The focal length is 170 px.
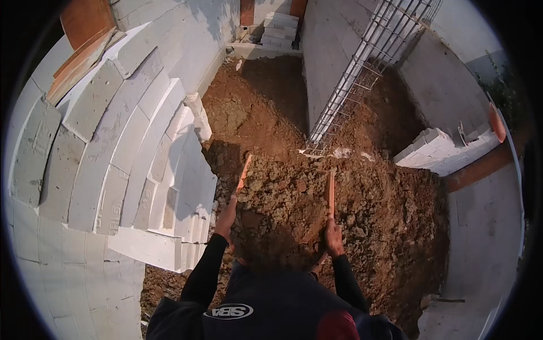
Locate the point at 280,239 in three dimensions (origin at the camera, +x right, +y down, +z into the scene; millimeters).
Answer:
(33, 183, 512)

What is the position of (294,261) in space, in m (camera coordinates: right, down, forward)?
(0.082, 0.266, 0.524)

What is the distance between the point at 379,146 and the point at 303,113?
95.8cm

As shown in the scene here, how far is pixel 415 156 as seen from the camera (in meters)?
1.304

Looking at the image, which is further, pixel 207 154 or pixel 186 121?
pixel 207 154

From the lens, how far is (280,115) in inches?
67.43

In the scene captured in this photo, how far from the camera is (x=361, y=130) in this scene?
5.635 feet

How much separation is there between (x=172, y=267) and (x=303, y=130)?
1609 mm

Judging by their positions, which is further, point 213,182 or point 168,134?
point 213,182

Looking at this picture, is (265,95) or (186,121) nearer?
(186,121)

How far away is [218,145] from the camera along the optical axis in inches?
59.00

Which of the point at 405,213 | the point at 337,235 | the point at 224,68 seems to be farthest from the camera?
the point at 224,68

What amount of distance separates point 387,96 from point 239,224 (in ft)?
8.788

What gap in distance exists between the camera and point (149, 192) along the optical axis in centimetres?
54.8

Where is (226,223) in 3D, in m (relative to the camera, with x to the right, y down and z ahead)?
(-0.134, 0.136, 0.520)

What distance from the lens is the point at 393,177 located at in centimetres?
150.5

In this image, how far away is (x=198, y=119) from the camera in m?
1.222

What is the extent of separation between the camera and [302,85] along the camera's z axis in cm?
184.8

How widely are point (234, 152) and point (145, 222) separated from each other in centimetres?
110.7

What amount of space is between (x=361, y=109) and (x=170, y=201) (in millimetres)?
2146

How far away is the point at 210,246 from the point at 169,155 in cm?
43.3

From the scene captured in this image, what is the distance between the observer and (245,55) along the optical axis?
79.44 inches

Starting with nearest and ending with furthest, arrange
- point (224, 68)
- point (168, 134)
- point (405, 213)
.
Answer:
point (168, 134), point (405, 213), point (224, 68)
